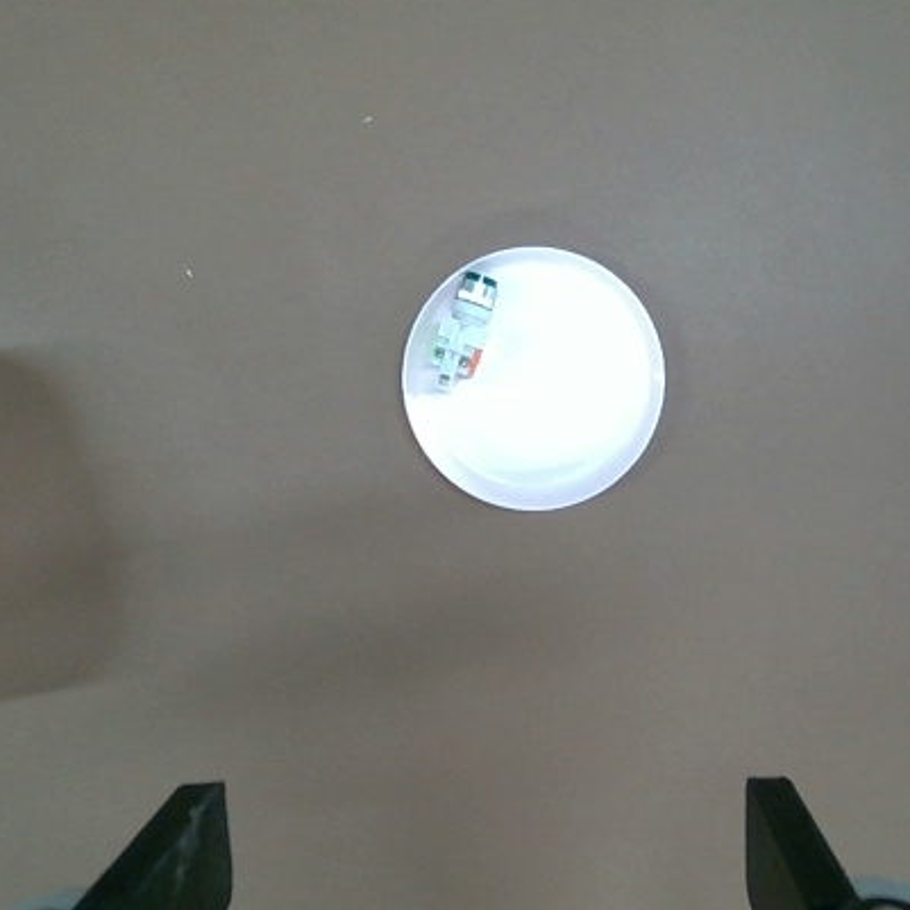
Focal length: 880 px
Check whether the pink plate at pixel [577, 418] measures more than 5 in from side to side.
yes
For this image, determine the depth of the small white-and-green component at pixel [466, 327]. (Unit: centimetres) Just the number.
59.7
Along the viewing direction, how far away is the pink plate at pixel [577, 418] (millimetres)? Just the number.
633
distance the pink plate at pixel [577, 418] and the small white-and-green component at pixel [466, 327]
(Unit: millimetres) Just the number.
103
